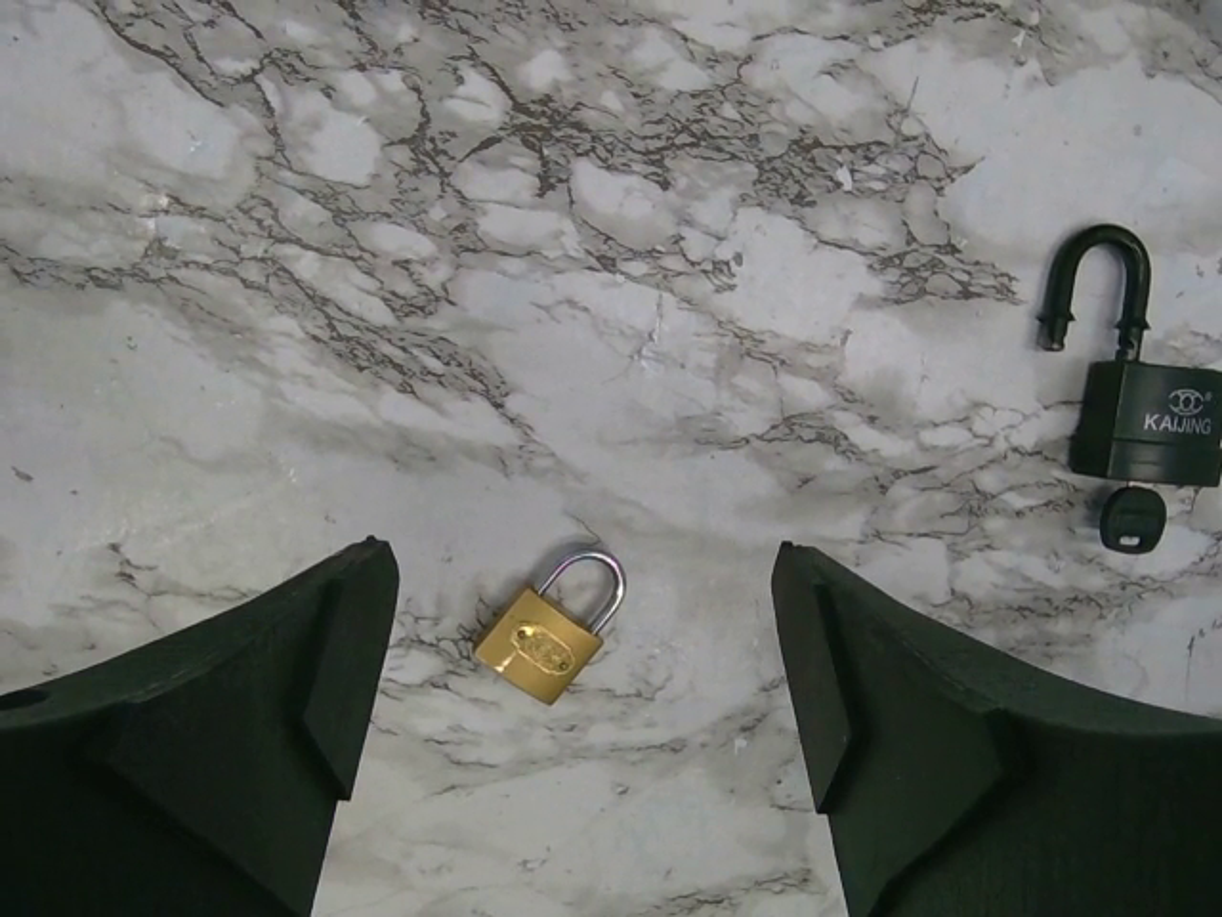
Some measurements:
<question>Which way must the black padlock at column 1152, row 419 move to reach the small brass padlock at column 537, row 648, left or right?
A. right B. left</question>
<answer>B</answer>
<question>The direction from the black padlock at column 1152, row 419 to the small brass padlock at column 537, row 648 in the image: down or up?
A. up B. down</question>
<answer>B</answer>
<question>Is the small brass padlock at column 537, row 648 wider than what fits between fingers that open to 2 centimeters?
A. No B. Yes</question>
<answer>B</answer>
